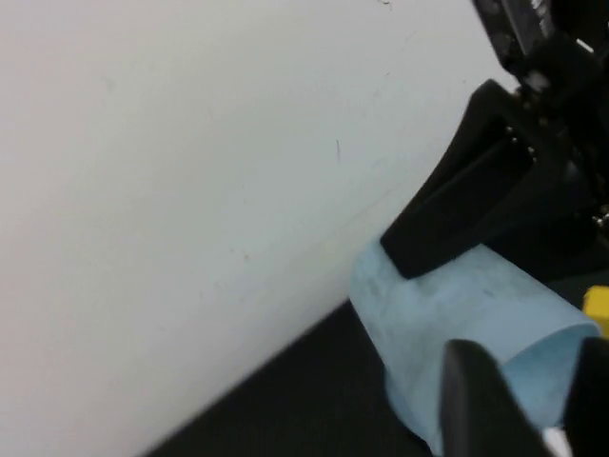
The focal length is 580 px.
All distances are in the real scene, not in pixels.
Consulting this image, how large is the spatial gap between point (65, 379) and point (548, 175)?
497 millimetres

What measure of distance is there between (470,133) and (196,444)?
21.72 inches

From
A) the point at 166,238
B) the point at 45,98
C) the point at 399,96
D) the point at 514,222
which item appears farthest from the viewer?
the point at 399,96

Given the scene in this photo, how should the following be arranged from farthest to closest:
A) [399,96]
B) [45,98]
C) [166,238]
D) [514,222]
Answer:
[399,96], [166,238], [45,98], [514,222]

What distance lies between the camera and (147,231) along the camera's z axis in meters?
0.543

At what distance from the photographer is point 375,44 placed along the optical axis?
62.4 centimetres

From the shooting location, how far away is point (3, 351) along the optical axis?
502 mm

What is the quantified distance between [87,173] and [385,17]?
0.349 m

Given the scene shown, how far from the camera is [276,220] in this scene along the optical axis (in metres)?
0.622

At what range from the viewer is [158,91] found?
508 millimetres

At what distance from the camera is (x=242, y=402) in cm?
66.7

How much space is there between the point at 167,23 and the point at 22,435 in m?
0.394

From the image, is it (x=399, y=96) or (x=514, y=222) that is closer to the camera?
(x=514, y=222)

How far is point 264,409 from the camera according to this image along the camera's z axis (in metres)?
0.648

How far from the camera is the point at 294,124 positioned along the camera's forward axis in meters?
0.597

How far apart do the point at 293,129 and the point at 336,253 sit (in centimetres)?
16.6

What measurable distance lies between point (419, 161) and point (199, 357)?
0.351 meters

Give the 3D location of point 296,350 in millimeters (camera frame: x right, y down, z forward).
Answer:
(-13, 141, 699)

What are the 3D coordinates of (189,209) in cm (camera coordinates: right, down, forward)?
(-11.3, -2.4, 56.0)

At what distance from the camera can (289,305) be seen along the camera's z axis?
67.1 centimetres

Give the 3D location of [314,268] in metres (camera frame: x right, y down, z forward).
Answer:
(0.009, 0.040, 0.675)

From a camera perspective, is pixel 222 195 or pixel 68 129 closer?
pixel 68 129
